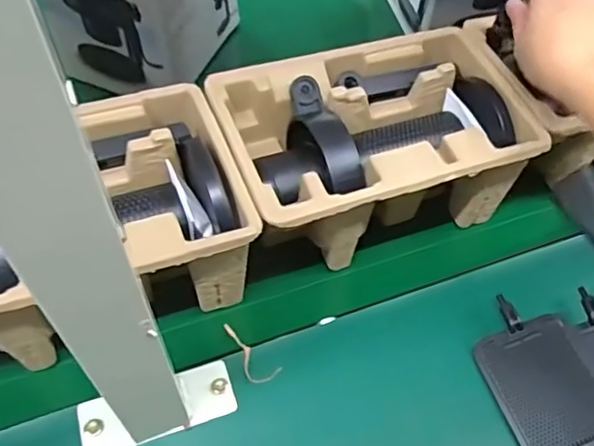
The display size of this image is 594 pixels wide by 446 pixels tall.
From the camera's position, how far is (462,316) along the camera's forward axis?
467 millimetres

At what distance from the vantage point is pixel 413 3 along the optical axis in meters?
0.639

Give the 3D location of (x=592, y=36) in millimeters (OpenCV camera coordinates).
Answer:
(205, -129, 401)

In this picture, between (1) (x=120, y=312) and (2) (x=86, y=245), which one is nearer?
(2) (x=86, y=245)

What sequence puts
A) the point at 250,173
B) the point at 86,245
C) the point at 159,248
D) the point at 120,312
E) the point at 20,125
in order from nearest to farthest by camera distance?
the point at 20,125 < the point at 86,245 < the point at 120,312 < the point at 159,248 < the point at 250,173

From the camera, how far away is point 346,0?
2.825ft

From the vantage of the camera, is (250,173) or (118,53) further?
(118,53)

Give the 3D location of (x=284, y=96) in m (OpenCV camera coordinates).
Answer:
(-0.008, -0.096, 0.464)

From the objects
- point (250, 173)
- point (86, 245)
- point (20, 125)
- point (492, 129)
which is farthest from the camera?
point (492, 129)

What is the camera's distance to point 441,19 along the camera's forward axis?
59.6 centimetres

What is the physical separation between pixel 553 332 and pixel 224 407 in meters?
0.252

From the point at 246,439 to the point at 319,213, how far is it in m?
0.162

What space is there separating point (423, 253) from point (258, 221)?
0.616 ft

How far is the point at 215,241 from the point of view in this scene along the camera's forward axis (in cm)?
37.5

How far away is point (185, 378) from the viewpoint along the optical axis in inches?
16.36

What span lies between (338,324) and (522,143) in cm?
19.7

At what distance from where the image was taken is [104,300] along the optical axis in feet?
0.777

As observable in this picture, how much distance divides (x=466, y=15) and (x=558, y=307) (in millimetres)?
313

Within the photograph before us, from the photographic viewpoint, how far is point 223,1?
0.614 meters

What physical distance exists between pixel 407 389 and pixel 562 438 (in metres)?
0.116

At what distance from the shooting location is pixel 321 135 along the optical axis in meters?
0.427

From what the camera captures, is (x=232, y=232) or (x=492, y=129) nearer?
(x=232, y=232)

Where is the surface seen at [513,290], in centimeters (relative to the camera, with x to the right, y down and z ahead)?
(17.8, 5.5, 46.9)
